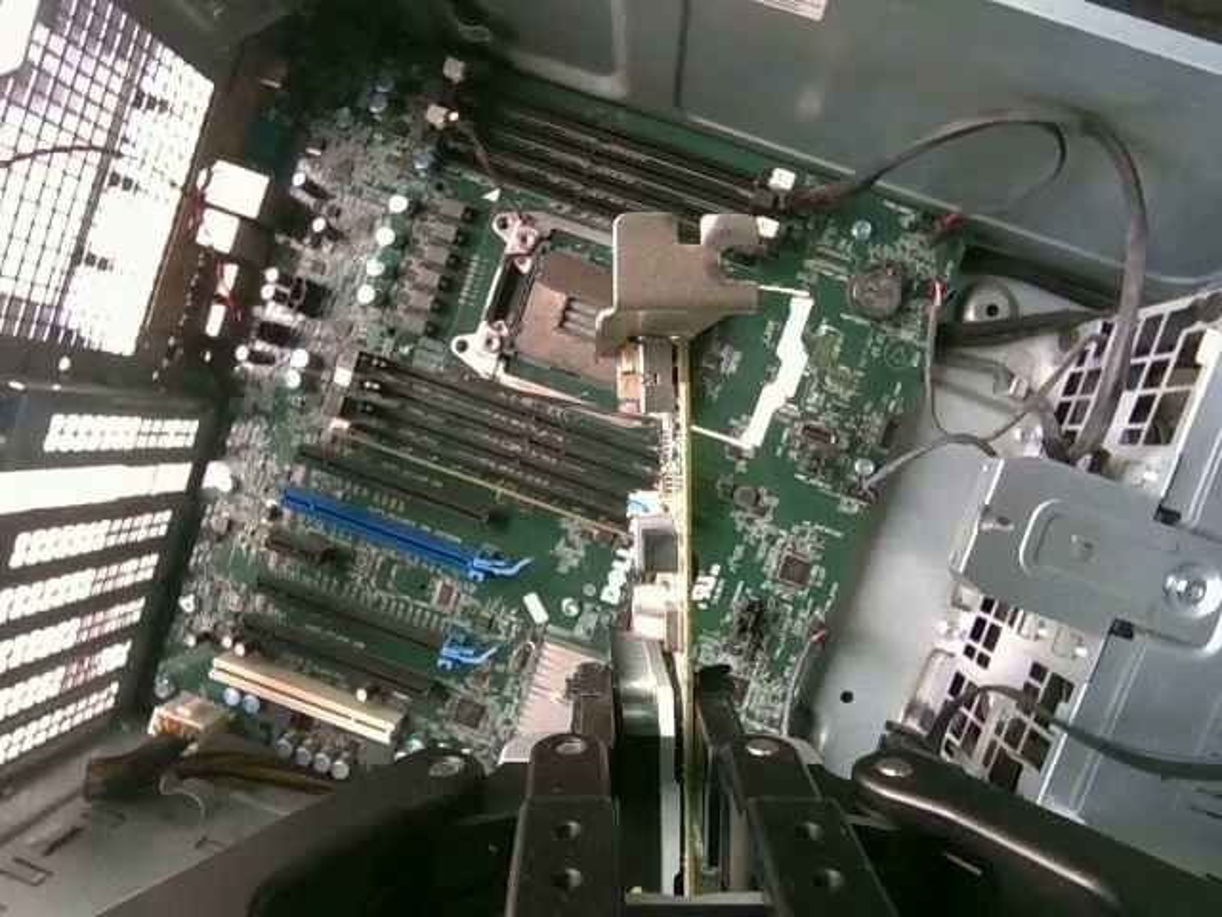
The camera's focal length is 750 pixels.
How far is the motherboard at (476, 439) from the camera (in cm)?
33.3
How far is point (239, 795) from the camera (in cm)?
31.8
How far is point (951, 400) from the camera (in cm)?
33.8
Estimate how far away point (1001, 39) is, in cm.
19.7
